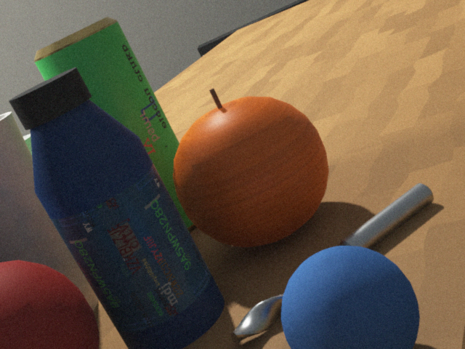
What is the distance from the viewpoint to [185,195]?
1.007 feet

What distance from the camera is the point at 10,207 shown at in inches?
12.36

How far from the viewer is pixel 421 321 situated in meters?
0.219

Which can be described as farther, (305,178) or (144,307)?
(305,178)

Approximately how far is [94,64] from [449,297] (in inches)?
8.81

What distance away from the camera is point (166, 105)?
0.852 m

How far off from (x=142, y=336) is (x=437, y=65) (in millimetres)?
317

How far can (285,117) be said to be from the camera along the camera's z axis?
30.1cm

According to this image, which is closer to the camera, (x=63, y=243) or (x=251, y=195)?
(x=251, y=195)

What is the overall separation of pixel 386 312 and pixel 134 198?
114 mm

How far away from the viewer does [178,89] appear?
931 millimetres

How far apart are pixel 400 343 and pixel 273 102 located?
5.96 inches

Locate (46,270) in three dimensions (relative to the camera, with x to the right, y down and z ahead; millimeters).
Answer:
(-75, 39, 260)

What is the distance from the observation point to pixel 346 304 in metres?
0.183

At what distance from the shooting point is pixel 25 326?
0.233m

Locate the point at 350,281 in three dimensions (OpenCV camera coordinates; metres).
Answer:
(0.034, 0.031, 0.186)

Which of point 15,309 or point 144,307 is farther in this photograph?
point 144,307
